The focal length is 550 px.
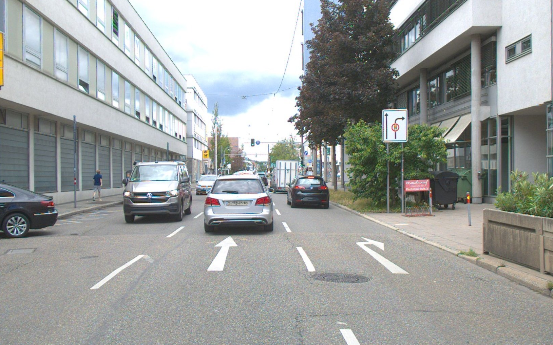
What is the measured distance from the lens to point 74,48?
27787mm

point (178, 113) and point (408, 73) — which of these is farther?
point (178, 113)

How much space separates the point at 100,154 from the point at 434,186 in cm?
2225

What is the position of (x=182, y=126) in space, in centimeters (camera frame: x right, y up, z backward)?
(-1176, 544, -6807)

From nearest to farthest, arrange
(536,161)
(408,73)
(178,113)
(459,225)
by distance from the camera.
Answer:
(459,225) → (536,161) → (408,73) → (178,113)

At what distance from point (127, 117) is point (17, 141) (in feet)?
52.3

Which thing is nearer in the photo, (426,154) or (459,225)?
(459,225)

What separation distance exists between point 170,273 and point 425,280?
3825mm

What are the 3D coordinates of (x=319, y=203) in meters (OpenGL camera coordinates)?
(1.91, -1.31, -24.25)

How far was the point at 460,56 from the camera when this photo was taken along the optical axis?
26.7m

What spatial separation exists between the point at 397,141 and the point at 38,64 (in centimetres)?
1595

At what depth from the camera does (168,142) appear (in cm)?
5678

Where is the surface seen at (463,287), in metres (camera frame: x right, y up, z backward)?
(2.57, -1.51, -7.56)

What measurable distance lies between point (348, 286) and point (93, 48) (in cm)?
2685

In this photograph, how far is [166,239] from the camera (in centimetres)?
1284

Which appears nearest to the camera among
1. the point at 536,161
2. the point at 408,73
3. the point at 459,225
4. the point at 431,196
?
the point at 459,225

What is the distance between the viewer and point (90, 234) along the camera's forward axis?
579 inches

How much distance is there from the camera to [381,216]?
1925 cm

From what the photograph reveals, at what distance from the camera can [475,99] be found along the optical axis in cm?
2393

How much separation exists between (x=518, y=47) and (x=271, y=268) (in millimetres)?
16994

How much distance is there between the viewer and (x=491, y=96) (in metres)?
23.9

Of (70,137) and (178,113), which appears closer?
(70,137)

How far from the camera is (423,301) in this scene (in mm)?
6668
